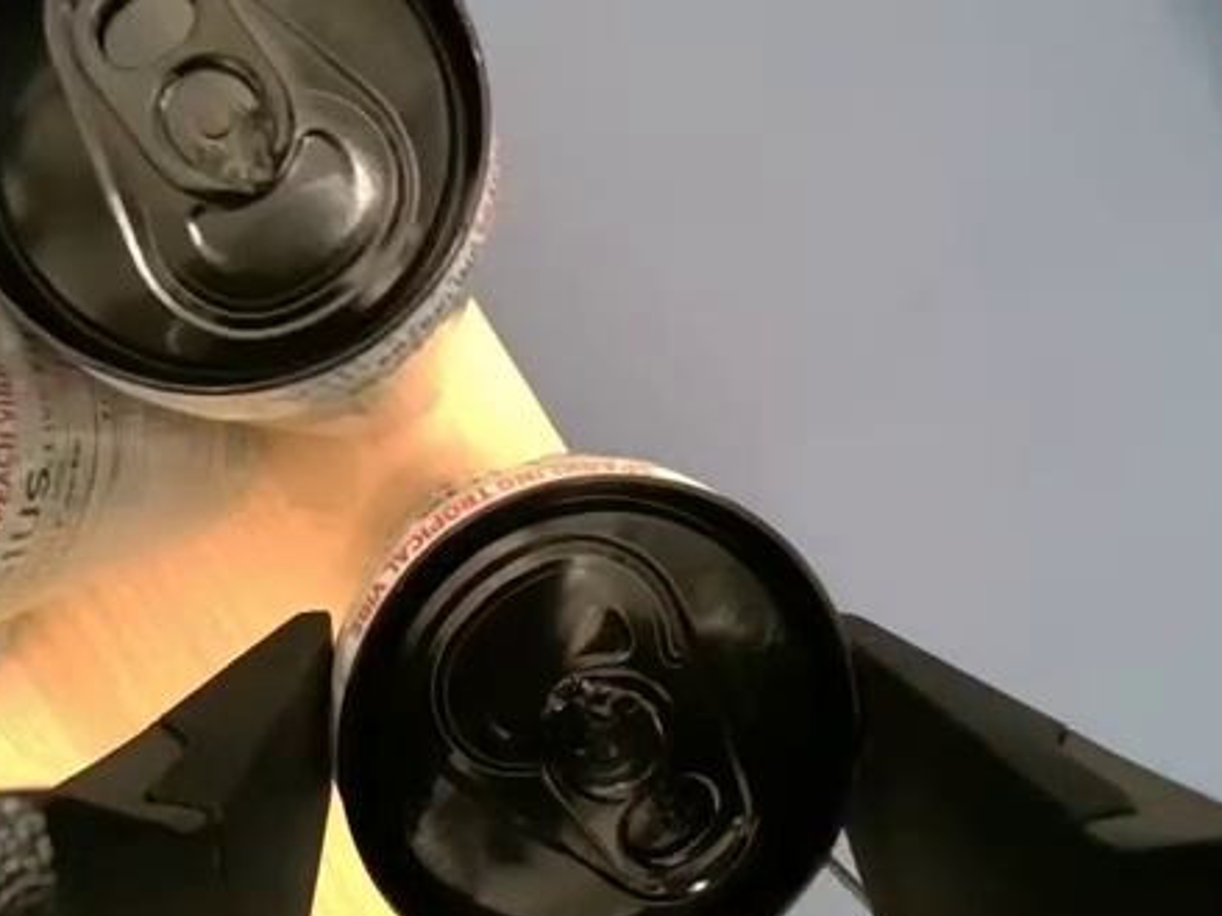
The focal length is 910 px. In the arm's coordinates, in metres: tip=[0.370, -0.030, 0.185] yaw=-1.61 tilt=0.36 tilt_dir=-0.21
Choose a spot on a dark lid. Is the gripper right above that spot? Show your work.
Dark lid: pixel (594, 708)
Going straight down, the gripper lands at: (596, 660)
Offset right in the picture ≈ -0.002 m
Offset up in the picture ≈ -0.003 m
Picture right, in the arm's axes = (cos(yaw), sin(yaw)) = (cos(-1.61), sin(-1.61)) = (-0.039, -0.999)
Picture up, in the arm's axes = (-sin(yaw), cos(yaw)) = (0.999, -0.039)
Move = offset right × picture right + offset up × picture up = -0.002 × (-0.039, -0.999) + (-0.003) × (0.999, -0.039) = (-0.003, 0.002) m
Goal = tip + move = (0.370, -0.030) + (-0.003, 0.002) = (0.367, -0.028) m
Distance to move = √((-0.003)² + 0.002²) = 0.004 m
Lined up (within 0.02 m)? 0.004 < 0.02, so yes
